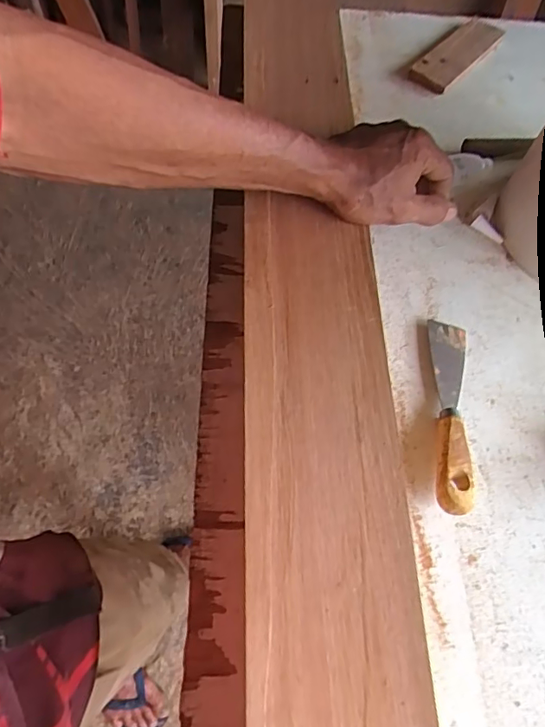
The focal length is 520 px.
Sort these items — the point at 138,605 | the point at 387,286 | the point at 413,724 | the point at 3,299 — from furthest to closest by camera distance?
1. the point at 3,299
2. the point at 138,605
3. the point at 387,286
4. the point at 413,724

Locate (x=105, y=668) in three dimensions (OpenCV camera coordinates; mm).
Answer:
(-160, 293, 503)

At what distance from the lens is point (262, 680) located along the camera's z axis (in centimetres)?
28.9

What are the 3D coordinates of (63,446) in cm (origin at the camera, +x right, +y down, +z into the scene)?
(-51.0, 20.2, 128.0)

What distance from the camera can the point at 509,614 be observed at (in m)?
0.362

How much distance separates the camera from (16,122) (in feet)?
0.900

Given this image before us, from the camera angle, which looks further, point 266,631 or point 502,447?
point 502,447

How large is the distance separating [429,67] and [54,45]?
50.2cm

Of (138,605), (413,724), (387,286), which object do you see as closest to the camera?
(413,724)

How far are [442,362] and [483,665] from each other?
0.223 metres

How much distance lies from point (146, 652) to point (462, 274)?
52.9cm

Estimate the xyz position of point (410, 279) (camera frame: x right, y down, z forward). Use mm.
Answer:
(130, -80, 495)

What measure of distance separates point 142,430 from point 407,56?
98.6 cm

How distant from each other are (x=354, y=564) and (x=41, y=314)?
1347 millimetres

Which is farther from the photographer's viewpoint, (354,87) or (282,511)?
(354,87)

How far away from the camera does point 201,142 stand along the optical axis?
339 millimetres

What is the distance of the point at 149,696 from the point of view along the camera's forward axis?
1048 mm

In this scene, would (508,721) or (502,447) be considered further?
(502,447)

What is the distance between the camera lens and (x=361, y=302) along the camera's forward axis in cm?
40.8

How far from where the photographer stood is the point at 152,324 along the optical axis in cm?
144.6

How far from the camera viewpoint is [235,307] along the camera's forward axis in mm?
453

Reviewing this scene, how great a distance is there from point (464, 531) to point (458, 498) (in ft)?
0.112

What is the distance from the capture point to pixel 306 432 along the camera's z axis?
35.4cm
